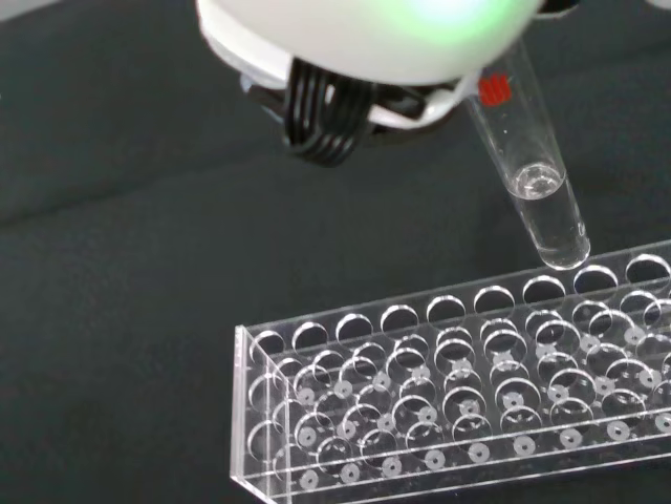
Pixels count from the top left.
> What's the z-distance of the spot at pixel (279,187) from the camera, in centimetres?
49.6 centimetres.
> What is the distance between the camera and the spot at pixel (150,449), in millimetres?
It's 402 millimetres away.
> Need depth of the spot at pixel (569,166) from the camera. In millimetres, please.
Around 431 millimetres.
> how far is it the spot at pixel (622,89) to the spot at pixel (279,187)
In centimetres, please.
Around 25.7 centimetres.
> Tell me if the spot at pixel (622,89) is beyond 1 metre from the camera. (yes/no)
no
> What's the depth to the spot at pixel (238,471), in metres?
Maybe 0.297 metres.
